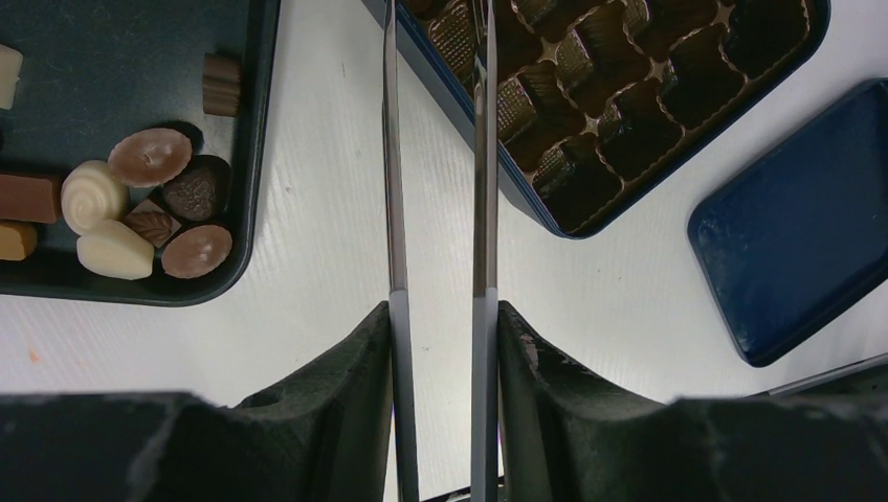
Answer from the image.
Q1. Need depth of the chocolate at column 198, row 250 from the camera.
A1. 231 millimetres

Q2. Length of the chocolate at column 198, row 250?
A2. 37 millimetres

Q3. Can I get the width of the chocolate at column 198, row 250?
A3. 25 millimetres

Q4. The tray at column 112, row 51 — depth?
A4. 205 millimetres

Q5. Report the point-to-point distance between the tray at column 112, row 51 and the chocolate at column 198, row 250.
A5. 98 millimetres

